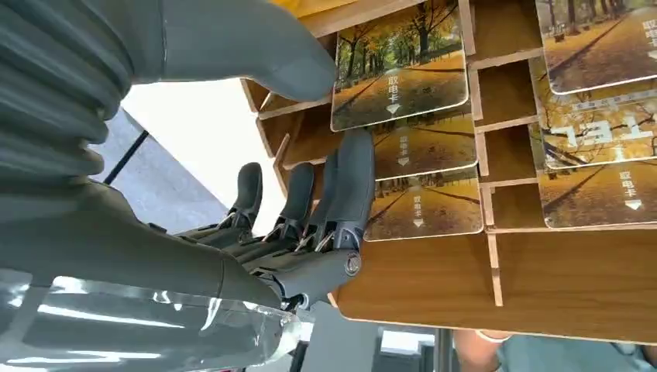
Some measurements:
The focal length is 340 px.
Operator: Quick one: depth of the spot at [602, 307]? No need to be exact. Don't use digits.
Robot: Seventeen centimetres
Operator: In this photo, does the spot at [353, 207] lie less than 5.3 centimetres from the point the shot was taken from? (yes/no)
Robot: No
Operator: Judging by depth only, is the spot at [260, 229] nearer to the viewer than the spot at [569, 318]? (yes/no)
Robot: No
